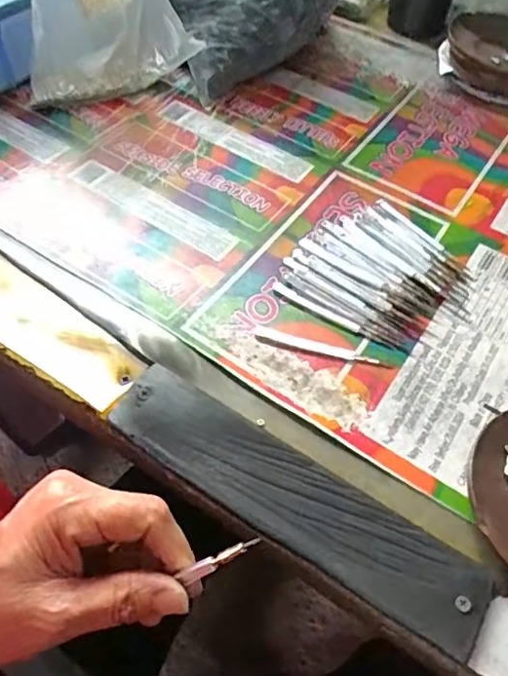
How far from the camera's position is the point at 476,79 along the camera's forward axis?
522 mm

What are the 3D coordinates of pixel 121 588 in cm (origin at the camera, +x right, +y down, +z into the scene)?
(-5.7, 10.7, 23.7)

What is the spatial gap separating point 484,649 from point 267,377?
0.187m

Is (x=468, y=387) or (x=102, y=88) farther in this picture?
(x=102, y=88)

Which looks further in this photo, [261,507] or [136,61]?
[136,61]

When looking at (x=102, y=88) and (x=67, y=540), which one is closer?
(x=67, y=540)

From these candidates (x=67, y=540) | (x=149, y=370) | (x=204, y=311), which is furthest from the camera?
(x=204, y=311)

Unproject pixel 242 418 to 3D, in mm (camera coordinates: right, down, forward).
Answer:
(-7, 49, 339)

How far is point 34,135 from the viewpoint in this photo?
485 mm

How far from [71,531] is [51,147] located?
36.2 cm

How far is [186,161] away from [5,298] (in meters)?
0.193

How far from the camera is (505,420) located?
0.337 meters

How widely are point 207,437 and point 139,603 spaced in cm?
10.6

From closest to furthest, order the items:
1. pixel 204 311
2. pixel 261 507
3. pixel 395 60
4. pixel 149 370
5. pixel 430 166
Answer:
1. pixel 261 507
2. pixel 149 370
3. pixel 204 311
4. pixel 430 166
5. pixel 395 60

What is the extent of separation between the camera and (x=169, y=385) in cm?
34.5

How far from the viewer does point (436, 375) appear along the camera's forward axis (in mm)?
372

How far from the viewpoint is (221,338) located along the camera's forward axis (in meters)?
0.376

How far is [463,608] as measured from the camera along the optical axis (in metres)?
0.281

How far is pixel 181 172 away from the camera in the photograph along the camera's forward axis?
469 millimetres

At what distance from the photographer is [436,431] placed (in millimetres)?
347

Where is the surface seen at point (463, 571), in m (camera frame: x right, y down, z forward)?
(0.109, 0.122, 0.292)

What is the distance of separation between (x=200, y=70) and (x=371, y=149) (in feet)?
0.565

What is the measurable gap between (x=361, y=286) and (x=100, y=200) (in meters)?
0.218
